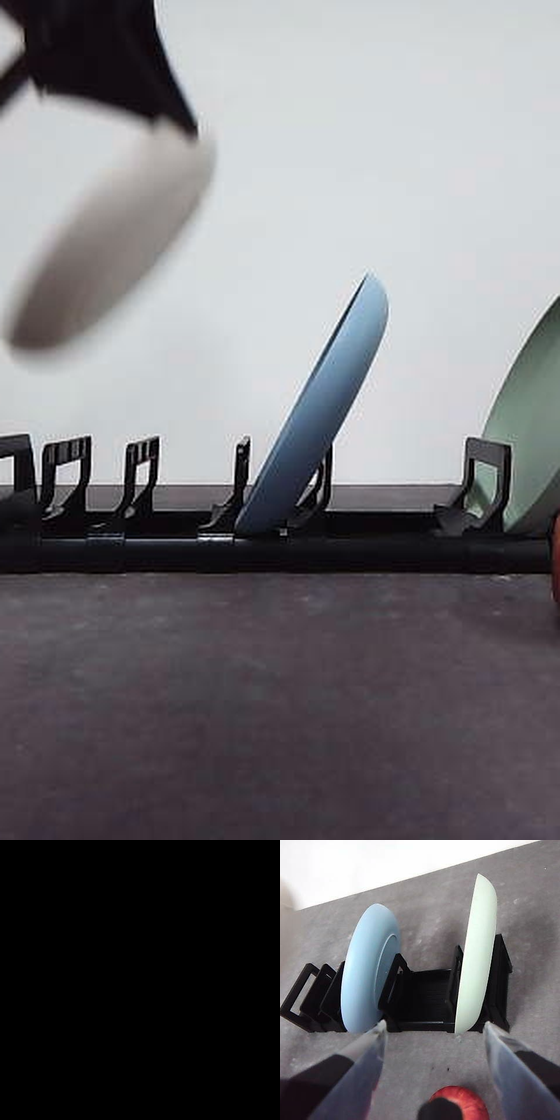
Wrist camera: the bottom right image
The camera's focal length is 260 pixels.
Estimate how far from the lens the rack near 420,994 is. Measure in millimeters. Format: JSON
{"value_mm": 474}
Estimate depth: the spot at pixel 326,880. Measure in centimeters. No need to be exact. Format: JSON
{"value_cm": 84}
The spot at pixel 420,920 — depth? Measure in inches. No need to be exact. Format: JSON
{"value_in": 24}
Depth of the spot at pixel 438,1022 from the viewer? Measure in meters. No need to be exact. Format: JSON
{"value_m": 0.40}
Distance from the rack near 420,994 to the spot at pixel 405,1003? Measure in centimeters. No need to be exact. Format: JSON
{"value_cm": 3}
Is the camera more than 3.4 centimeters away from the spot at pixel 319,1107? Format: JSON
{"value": true}
